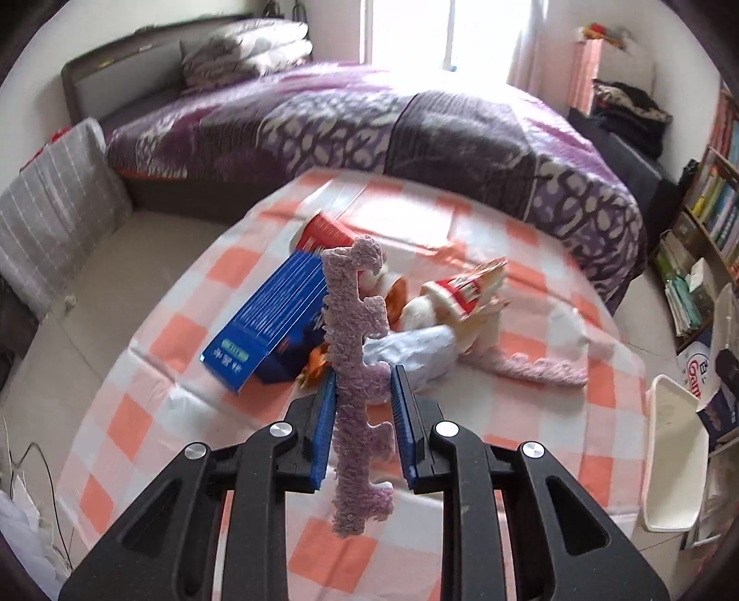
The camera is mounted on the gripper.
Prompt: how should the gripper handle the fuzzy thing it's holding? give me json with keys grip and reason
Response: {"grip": "gentle but steady", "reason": "it looks soft and could get squashed or slip"}

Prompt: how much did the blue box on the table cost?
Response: i can't tell what the blue box cost from a photo.

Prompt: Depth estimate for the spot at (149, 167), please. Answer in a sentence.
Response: That's 64.5 cm.

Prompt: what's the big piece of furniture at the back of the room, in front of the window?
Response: a bed

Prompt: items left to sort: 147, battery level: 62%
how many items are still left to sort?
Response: there are 147 items left to sort.

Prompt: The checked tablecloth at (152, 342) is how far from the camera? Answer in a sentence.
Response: I'd estimate 24.9 cm.

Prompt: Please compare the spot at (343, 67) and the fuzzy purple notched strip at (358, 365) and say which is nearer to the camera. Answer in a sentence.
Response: The fuzzy purple notched strip at (358, 365) sits closer.

